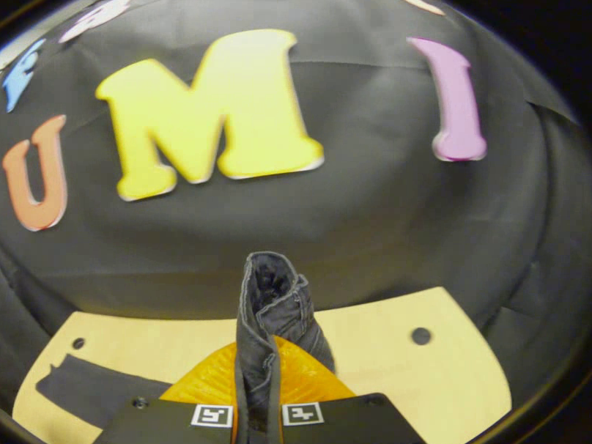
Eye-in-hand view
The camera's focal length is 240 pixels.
camera range to the surface at (172, 238): 38.4 centimetres
viewer distance to the surface at (247, 91): 31.1 centimetres
depth reading for the surface at (81, 145): 28.3 centimetres
